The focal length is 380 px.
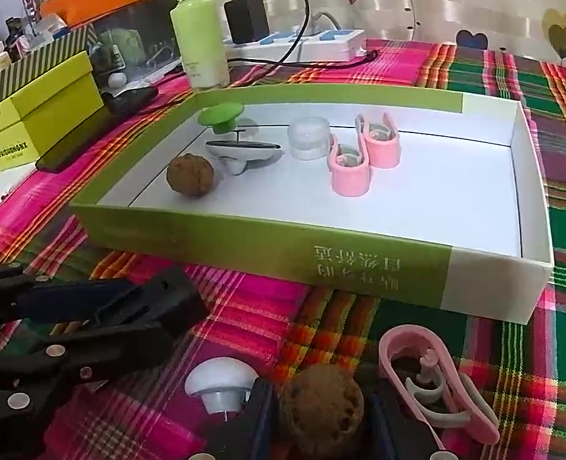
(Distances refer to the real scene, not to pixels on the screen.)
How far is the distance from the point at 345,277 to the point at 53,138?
0.453 m

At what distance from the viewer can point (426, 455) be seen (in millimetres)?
70

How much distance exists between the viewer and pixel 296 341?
0.141 metres

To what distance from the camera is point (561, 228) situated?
15.8 centimetres

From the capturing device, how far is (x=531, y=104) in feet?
0.906

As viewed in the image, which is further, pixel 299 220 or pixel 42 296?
pixel 299 220

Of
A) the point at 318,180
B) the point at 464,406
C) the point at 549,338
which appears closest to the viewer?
the point at 464,406

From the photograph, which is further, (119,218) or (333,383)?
(119,218)

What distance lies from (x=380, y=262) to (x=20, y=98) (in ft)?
1.521

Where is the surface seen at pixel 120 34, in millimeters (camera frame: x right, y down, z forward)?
(-274, -337, 535)

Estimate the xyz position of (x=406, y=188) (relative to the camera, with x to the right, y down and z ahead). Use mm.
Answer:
(66, -24, 199)

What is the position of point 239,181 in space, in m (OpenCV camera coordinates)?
(-0.027, -0.031, 0.236)

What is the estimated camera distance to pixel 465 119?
0.717ft

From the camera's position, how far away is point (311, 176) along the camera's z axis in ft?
0.735

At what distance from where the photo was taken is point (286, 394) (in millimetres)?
102

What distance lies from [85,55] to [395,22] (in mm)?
439

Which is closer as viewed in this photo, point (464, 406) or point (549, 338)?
point (464, 406)

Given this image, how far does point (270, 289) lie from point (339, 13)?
1.691 ft

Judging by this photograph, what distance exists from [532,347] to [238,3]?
496 millimetres

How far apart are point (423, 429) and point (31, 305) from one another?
0.160 m

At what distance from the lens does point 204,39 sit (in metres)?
0.366

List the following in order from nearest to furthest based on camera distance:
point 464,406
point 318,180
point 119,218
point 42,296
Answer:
point 464,406, point 42,296, point 119,218, point 318,180

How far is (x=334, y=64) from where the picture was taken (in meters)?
0.404
